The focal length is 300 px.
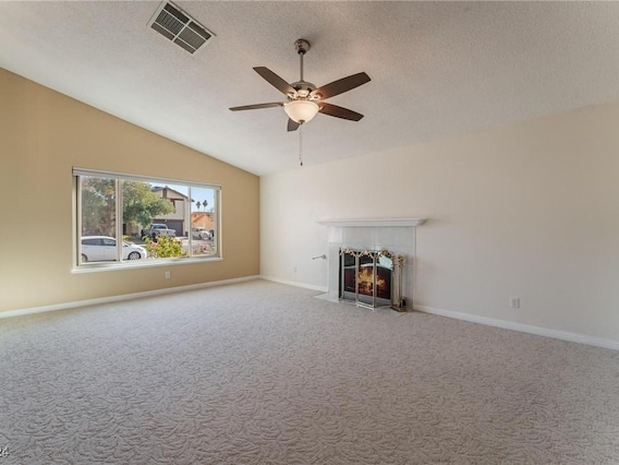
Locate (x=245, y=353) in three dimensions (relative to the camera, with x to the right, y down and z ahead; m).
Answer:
(-0.64, 1.20, 2.99)

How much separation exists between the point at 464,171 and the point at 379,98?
1602 mm

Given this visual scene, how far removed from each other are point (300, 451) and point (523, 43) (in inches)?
132

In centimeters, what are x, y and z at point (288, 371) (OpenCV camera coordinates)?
(-19, 120, 262)

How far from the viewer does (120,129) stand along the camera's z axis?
4.97 m

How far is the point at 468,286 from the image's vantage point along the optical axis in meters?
4.15

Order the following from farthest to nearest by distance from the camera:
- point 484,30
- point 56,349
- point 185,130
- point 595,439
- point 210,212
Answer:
point 210,212, point 185,130, point 56,349, point 484,30, point 595,439

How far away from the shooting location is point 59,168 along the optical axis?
4.40 meters

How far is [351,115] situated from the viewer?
281cm

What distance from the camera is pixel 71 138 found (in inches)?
177

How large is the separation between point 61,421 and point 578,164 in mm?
5131

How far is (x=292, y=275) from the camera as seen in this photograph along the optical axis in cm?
649

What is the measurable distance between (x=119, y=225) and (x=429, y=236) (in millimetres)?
5060

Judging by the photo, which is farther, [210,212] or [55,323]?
[210,212]

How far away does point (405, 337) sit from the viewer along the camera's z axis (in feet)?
11.4

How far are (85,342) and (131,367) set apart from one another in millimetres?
986

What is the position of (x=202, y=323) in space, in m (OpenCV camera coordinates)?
(-1.39, 1.18, 3.86)

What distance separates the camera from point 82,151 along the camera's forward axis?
459cm

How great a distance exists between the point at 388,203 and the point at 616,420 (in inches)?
134

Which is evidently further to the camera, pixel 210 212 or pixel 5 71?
pixel 210 212

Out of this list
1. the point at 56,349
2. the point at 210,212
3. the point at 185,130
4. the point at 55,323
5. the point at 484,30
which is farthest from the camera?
the point at 210,212

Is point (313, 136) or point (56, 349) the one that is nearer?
point (56, 349)

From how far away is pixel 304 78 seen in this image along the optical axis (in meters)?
3.22
